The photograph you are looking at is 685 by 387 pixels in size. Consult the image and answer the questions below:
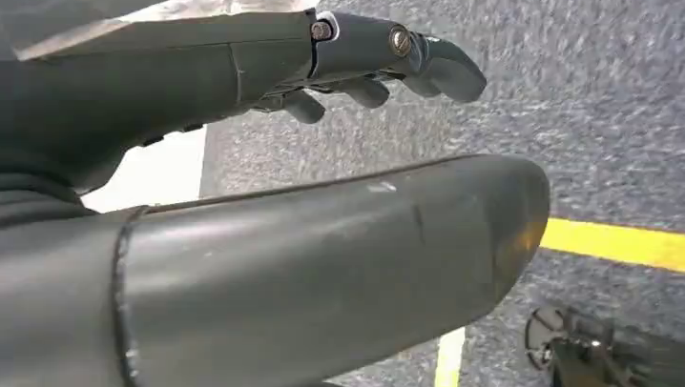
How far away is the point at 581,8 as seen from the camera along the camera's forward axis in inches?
23.13

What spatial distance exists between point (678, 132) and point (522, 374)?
0.408 metres

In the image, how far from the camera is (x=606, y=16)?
56.1 cm

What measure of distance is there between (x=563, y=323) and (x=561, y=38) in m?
0.425

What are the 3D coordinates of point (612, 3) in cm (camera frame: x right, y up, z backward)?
(38.1, 26.9, -55.6)

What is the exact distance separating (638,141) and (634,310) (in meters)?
0.222

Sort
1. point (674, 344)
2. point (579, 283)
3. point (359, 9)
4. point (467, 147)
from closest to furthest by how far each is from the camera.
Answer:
point (674, 344) < point (579, 283) < point (467, 147) < point (359, 9)

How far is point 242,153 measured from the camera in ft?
4.536

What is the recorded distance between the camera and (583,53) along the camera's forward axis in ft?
1.905

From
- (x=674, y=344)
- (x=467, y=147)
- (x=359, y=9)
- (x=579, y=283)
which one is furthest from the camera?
(x=359, y=9)

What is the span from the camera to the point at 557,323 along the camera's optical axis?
0.565m

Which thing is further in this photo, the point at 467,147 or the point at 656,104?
the point at 467,147

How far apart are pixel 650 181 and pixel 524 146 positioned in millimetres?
183

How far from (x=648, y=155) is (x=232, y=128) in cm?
123.3

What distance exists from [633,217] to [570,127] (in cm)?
15.5

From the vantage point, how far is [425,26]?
2.692 feet

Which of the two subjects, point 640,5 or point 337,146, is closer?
point 640,5

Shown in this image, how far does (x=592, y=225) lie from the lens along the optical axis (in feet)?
1.820

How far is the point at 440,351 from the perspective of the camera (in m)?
0.733

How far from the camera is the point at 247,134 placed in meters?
1.358

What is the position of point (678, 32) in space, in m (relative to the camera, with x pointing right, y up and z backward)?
(0.427, 0.205, -0.495)

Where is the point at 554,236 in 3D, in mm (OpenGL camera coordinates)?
(318, -65, -594)

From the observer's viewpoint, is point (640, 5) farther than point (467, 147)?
No
